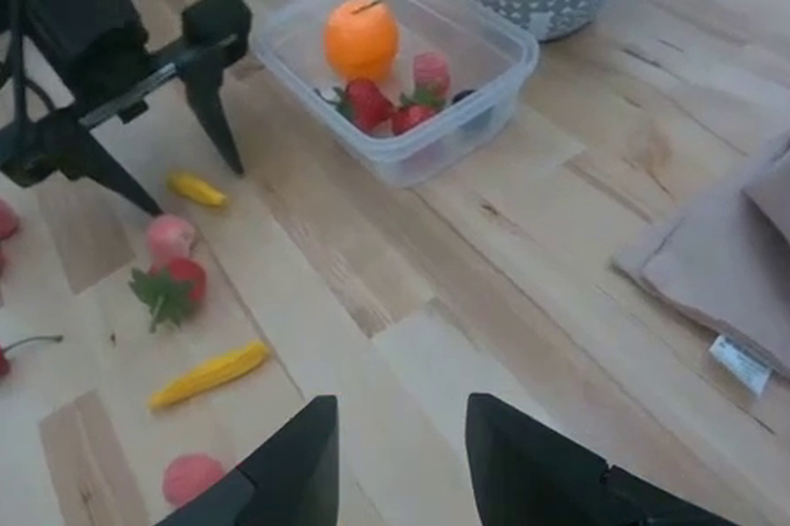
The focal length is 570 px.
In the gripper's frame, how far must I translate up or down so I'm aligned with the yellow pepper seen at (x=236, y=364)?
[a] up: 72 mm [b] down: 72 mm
[b] down: 72 mm
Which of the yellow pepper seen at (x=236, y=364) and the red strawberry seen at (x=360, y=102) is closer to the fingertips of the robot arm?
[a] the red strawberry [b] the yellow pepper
[b] the yellow pepper
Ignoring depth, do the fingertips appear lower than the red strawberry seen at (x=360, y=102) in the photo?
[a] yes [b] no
[a] yes
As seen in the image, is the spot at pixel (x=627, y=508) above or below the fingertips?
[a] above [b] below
[b] below
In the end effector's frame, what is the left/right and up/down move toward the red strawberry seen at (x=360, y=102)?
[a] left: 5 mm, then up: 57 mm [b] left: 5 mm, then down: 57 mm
[a] left: 5 mm, then up: 57 mm
